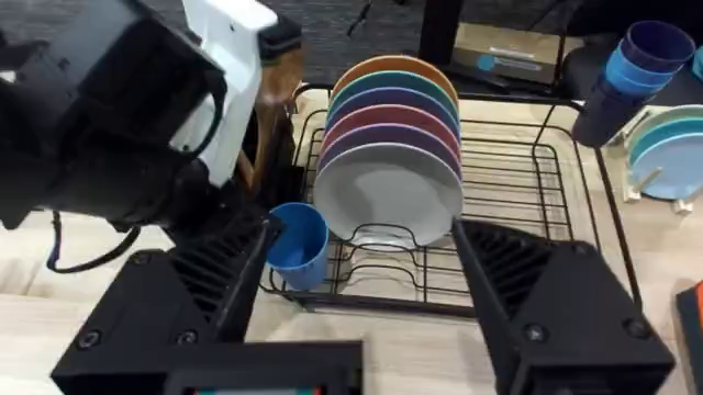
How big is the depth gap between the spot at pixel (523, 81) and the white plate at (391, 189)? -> 1042 mm
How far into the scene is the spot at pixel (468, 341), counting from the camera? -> 475 mm
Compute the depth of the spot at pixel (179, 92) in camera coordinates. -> 236 mm
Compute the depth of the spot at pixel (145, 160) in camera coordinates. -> 244 mm
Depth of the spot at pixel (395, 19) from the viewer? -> 1898 mm
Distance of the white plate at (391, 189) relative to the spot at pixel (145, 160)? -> 290 mm
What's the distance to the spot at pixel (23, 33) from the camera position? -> 1997 mm
